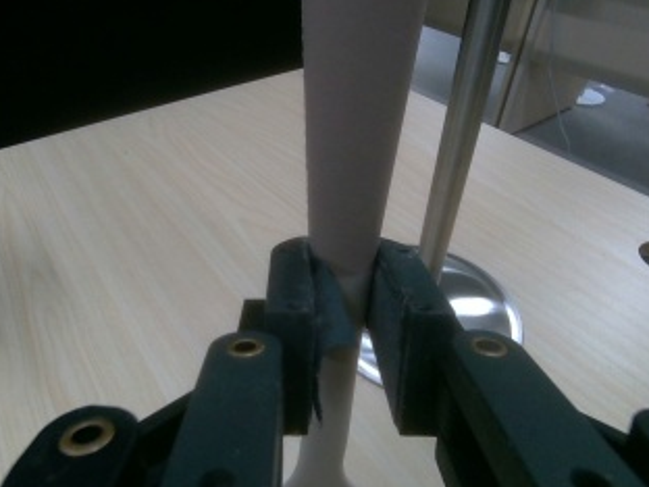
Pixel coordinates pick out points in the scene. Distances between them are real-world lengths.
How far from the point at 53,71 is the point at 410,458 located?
2.720 ft

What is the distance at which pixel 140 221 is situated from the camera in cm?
41.2

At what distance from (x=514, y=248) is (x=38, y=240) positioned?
424 millimetres

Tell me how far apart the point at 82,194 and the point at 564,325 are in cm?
44.6

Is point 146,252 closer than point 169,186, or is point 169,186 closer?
point 146,252

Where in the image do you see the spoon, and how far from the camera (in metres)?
[356, 127], 0.072 metres

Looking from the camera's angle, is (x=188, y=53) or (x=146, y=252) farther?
(x=188, y=53)

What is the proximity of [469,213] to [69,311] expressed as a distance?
361 mm

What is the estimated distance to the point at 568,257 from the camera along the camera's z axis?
0.404 metres

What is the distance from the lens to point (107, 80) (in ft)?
2.738

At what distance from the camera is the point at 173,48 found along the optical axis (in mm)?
923

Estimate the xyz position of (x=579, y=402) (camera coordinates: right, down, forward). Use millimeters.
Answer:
(163, 102, 298)

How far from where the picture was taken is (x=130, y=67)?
2.833 feet

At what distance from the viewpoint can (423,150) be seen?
52.8 centimetres

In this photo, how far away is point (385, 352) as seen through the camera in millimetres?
86

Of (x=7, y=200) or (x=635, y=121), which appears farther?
(x=635, y=121)

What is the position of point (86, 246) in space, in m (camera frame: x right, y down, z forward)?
(-0.209, 0.003, 0.385)

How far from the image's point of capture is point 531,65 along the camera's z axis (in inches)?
70.26
